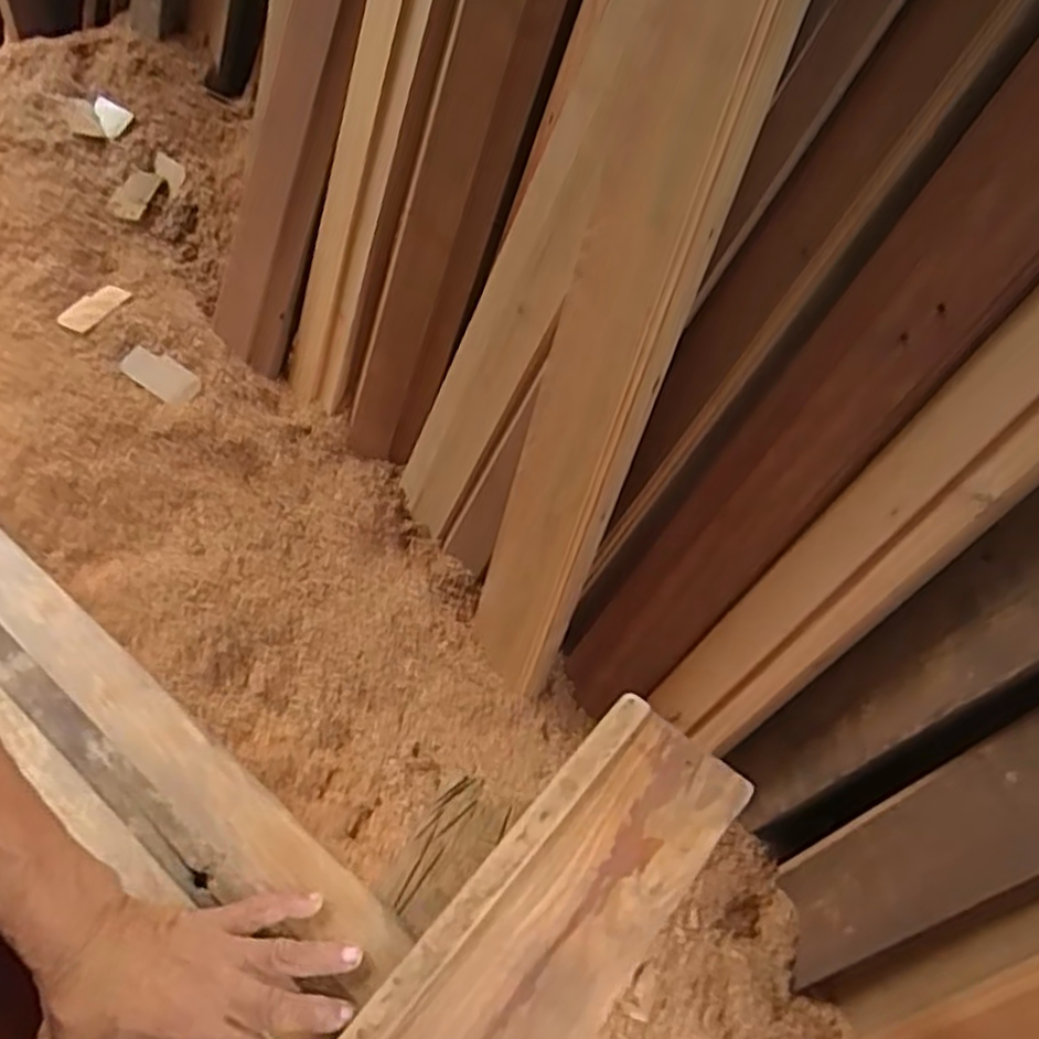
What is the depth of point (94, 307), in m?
1.099
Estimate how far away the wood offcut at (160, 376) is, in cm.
107.6
